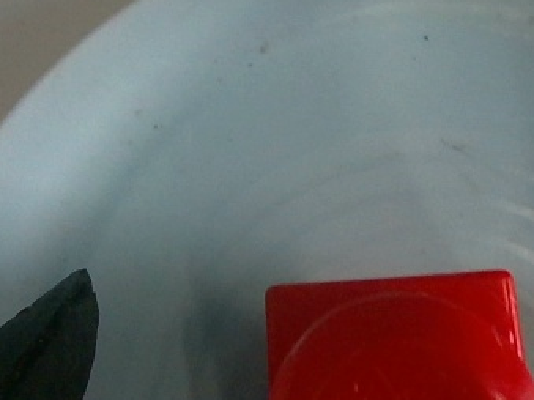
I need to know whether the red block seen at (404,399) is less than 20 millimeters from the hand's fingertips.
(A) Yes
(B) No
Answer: B
